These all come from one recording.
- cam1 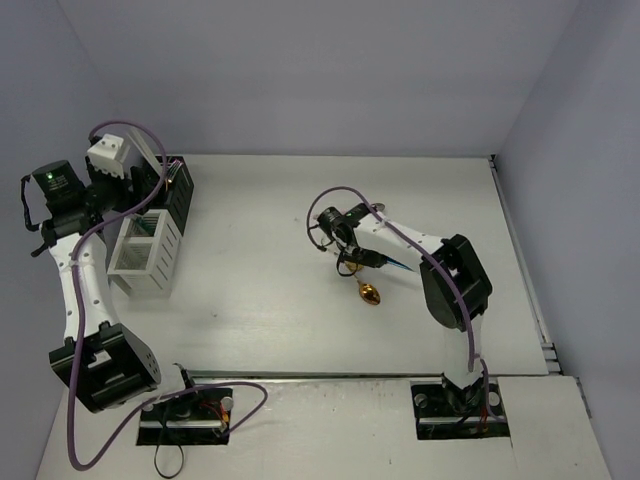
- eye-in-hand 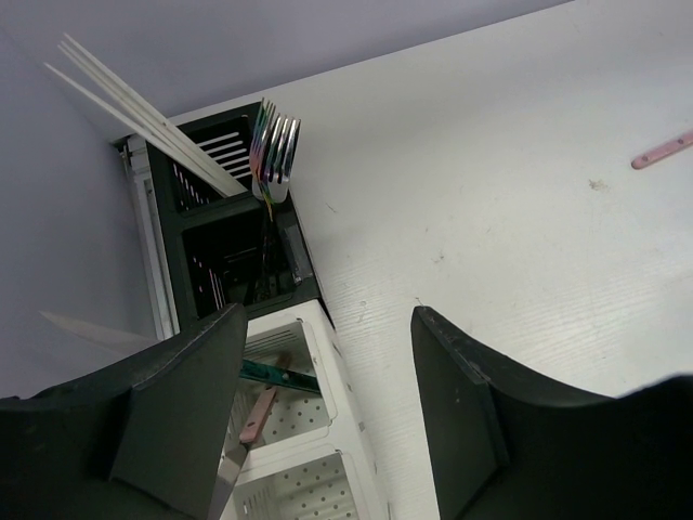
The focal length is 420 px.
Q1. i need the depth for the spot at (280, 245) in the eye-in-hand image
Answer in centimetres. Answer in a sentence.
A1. The spot at (280, 245) in the eye-in-hand image is at a depth of 33.7 cm.

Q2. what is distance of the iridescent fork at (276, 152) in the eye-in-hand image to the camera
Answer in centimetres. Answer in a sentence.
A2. The iridescent fork at (276, 152) in the eye-in-hand image has a depth from the camera of 30.3 cm.

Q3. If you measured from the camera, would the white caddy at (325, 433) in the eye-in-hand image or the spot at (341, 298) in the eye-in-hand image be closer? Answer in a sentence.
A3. Of the white caddy at (325, 433) in the eye-in-hand image and the spot at (341, 298) in the eye-in-hand image, the camera is closer to the white caddy at (325, 433) in the eye-in-hand image.

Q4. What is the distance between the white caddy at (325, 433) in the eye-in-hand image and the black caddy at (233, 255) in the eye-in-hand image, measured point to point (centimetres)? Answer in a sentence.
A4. The 3D distance between the white caddy at (325, 433) in the eye-in-hand image and the black caddy at (233, 255) in the eye-in-hand image comes to 19.7 cm.

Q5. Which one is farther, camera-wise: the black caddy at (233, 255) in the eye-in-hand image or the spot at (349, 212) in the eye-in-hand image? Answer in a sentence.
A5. Depth comparison of the black caddy at (233, 255) in the eye-in-hand image and the spot at (349, 212) in the eye-in-hand image: the farther is the spot at (349, 212) in the eye-in-hand image.

